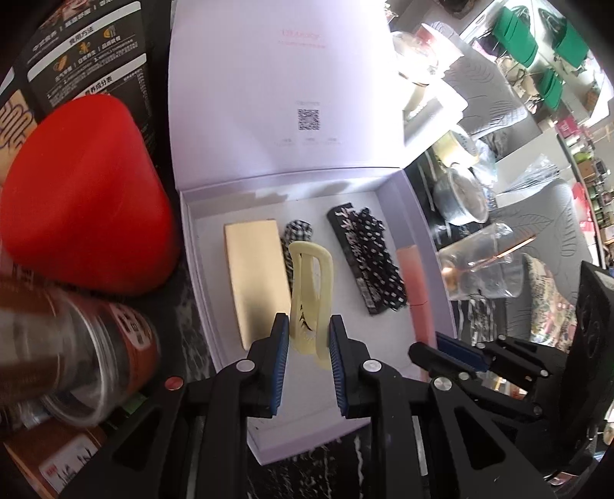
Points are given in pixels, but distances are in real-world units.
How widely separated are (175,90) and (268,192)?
12.5 cm

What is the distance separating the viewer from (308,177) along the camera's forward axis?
0.201 metres

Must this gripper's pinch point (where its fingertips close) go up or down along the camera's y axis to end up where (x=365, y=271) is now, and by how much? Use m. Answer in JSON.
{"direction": "up", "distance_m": 0.023}

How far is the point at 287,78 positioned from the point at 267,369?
20.1 centimetres

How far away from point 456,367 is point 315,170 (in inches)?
7.38

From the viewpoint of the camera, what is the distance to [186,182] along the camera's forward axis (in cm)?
15.4

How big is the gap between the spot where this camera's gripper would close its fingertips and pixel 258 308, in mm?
54

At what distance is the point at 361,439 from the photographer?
20.7cm

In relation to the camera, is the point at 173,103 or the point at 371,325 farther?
the point at 371,325

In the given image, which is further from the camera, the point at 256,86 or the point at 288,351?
the point at 288,351

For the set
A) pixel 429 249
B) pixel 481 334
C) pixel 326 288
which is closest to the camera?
pixel 326 288

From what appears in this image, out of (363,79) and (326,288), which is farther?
(363,79)

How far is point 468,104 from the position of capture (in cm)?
38.8

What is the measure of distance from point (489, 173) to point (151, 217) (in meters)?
1.891

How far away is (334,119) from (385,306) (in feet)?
0.603

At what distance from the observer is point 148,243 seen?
0.126 meters

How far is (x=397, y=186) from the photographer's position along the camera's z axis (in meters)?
0.241

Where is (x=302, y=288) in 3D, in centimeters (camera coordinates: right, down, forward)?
(-0.1, 1.4, 11.8)

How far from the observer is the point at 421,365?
13.9 cm

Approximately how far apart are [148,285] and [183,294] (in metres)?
0.039

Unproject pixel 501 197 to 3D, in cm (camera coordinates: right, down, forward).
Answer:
(145.1, -46.3, 125.1)

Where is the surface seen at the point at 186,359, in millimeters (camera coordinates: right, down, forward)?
(-109, 91, 182)

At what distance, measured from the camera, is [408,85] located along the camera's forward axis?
0.199m

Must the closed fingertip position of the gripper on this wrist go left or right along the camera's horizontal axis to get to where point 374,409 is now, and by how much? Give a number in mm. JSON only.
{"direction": "right", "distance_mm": 22}

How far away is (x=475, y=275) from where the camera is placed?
0.207 metres

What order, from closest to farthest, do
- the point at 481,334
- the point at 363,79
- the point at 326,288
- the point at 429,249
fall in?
the point at 326,288 → the point at 363,79 → the point at 429,249 → the point at 481,334

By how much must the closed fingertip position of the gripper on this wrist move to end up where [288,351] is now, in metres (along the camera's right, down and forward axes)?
(-0.016, 0.050, 0.077)
